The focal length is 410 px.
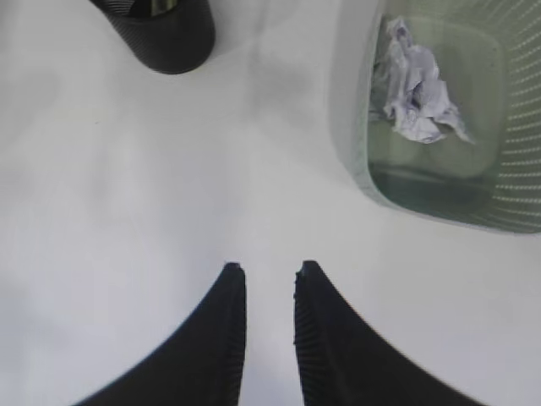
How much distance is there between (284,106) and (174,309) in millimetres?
203

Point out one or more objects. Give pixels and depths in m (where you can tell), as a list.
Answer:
- pen holder (170,38): 0.304 m
- paper (418,85): 0.321 m
- basket (351,144)

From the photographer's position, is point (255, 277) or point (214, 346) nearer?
point (214, 346)

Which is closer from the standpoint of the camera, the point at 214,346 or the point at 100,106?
the point at 214,346

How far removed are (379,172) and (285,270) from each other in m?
0.120

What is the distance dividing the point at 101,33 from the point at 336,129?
22.9 centimetres

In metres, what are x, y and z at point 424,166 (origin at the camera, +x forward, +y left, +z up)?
(0.371, -0.136, 0.019)

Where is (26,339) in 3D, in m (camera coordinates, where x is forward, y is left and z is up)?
(0.359, 0.211, -0.130)

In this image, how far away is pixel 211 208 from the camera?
1.201 feet

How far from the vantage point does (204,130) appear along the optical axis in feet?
1.218

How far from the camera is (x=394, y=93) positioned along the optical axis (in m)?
0.322

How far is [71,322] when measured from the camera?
0.359 m

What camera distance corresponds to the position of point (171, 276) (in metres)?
0.362

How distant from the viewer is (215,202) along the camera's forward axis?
36.6 centimetres

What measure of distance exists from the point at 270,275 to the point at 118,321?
13.6cm

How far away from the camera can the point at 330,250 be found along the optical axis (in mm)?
364

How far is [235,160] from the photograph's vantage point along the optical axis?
1.212 feet

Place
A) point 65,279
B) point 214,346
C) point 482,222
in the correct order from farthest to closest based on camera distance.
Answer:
point 65,279, point 482,222, point 214,346
